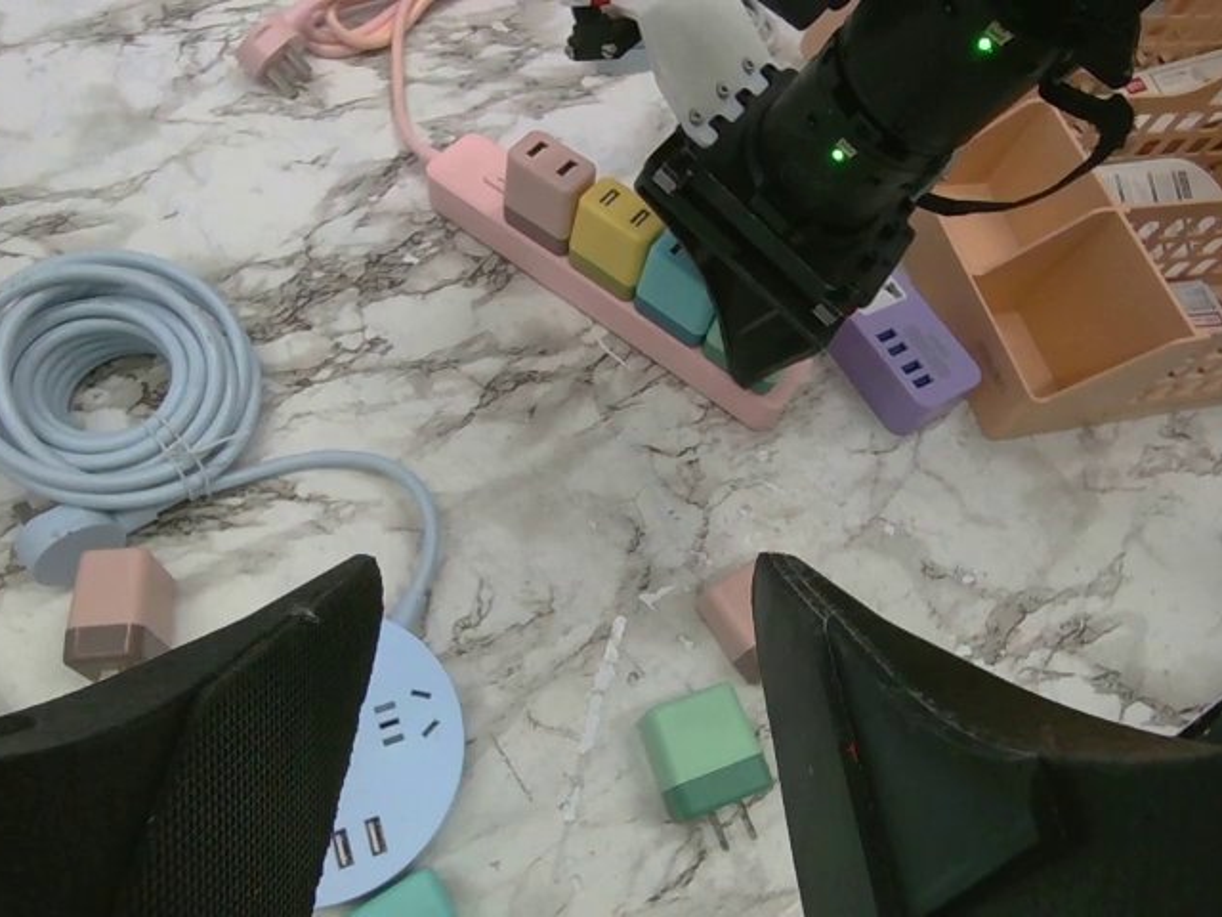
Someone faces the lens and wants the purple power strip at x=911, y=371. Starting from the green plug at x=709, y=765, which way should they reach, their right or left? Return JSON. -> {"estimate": "left"}
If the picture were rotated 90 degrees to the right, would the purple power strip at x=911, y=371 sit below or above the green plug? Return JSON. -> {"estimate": "below"}
